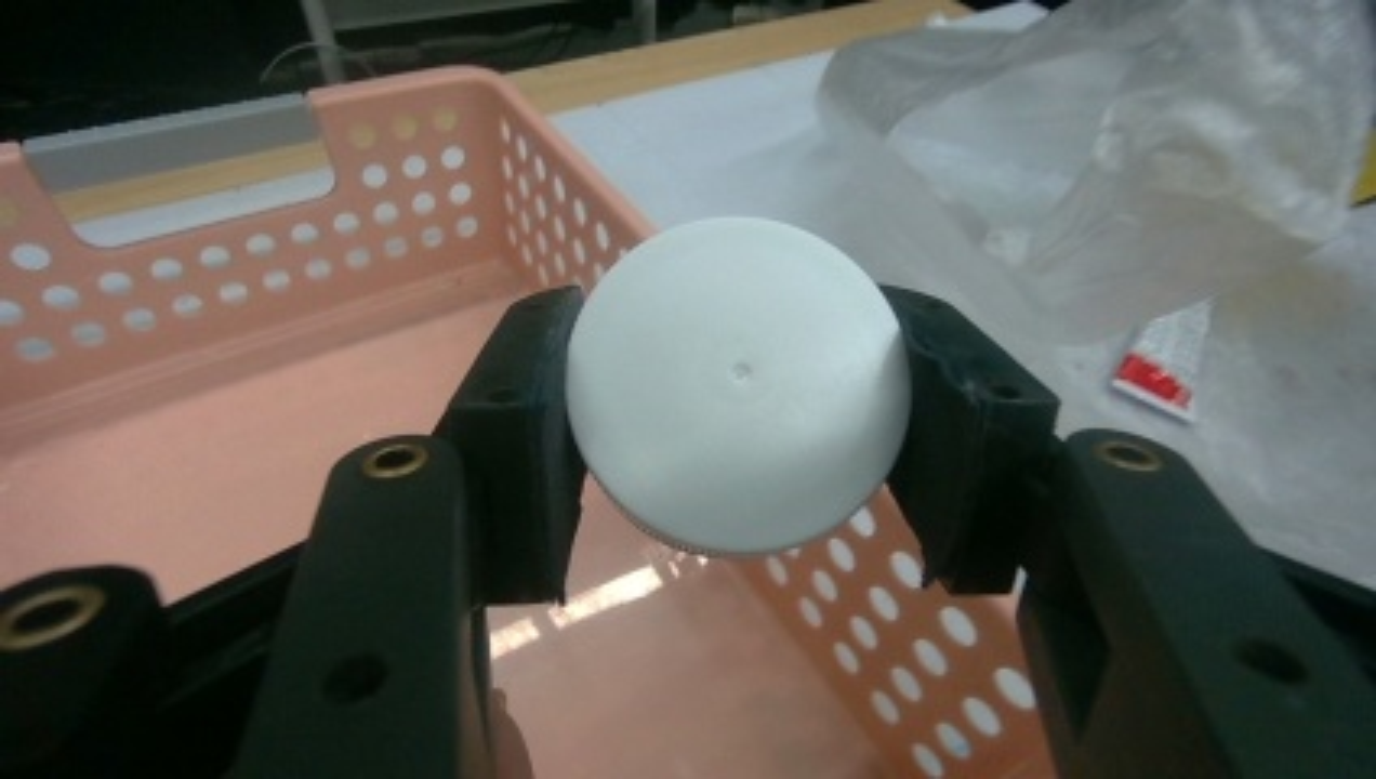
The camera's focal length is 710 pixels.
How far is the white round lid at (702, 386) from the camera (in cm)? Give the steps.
True size: about 3.9 cm
Edges: (569, 386), (907, 386)
Apparent size = 907 - 569 = 338 px
Distance from the camera = focal length * true size / apparent size = 710 * 3.9 / 338 = 8.2 cm
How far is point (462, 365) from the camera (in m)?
0.271
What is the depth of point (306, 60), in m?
1.455
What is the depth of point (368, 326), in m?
0.279
